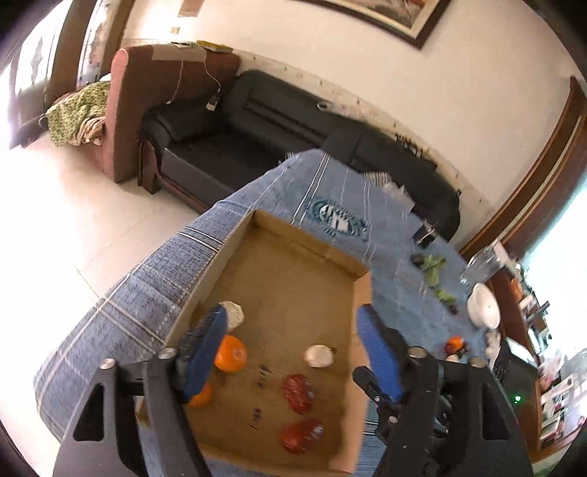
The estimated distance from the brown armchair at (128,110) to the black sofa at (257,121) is 81.4 cm.
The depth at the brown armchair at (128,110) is 82.3 cm.
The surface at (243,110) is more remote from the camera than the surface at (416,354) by 120.1 cm.
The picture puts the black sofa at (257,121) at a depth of 127.7 cm.
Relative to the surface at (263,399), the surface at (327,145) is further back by 106.2 cm.
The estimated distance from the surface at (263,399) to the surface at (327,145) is 132.9 cm.
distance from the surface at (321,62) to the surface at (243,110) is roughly 65.7 cm
